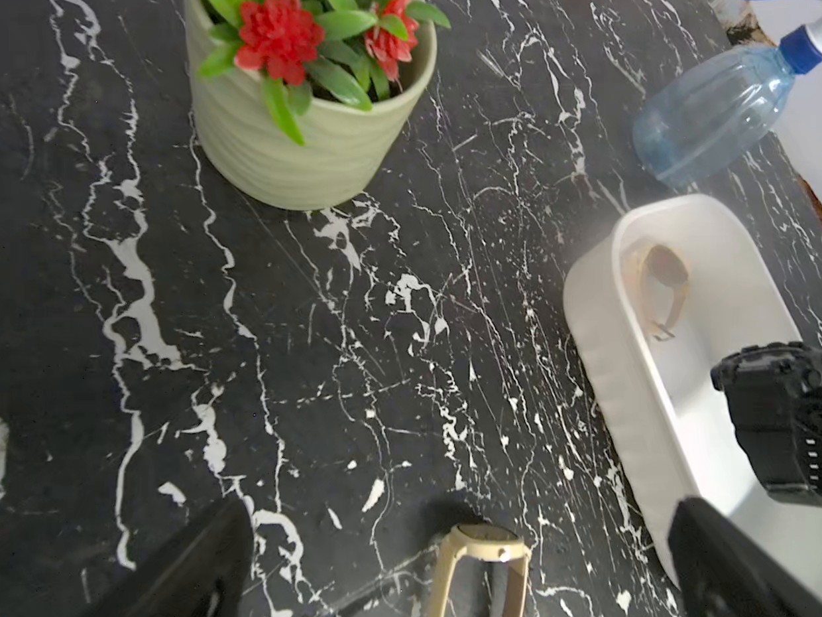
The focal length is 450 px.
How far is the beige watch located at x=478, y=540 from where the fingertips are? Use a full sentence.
Measured from the fingertips, the beige watch located at x=478, y=540 is 13.4 centimeters away.
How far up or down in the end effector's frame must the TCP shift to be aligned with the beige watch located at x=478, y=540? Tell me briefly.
It's 11.3 centimeters down.
